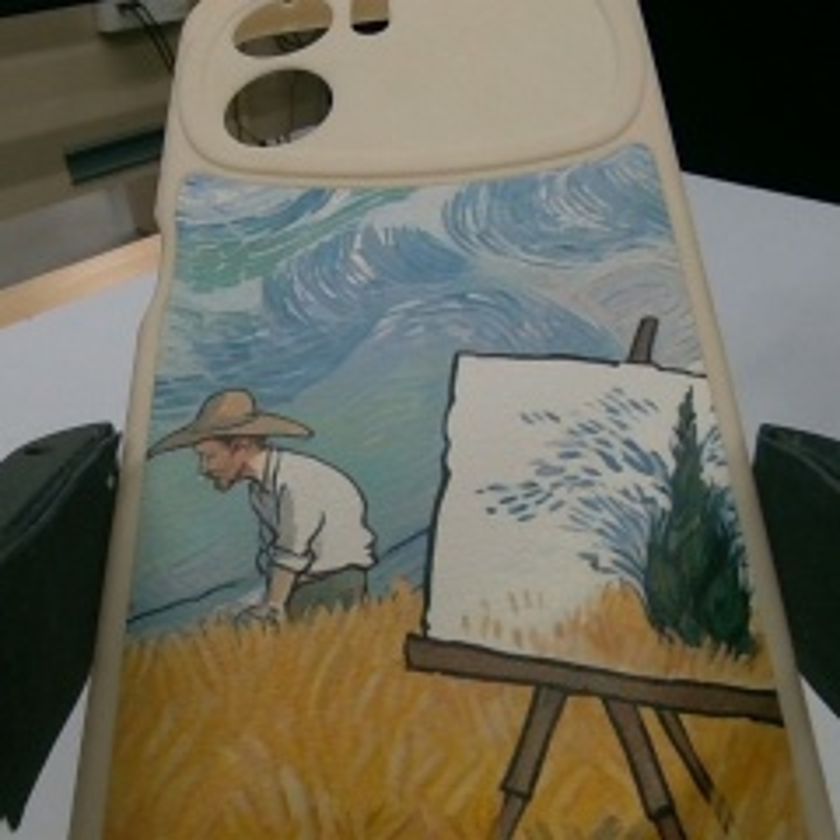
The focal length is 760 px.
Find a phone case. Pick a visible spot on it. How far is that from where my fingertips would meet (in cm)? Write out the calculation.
Where the fingertips would meet: pixel (417, 469), depth: about 11.4 cm
Phone case: pixel (446, 635), depth: about 7.7 cm
Forward = object depth - fingertip depth = 7.7 - 11.4 = -3.7 cm
Right of the fingertips: about 0.0 cm
Down from the fingertips: about 1.5 cm
Total distance = sqrt(forward^2 + right^2 + down^2) = sqrt((-3.7)^2 + 0.0^2 + 1.5^2) = 4.0 cm
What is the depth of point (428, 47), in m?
0.117
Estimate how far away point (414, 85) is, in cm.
11.1
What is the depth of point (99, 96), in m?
1.407
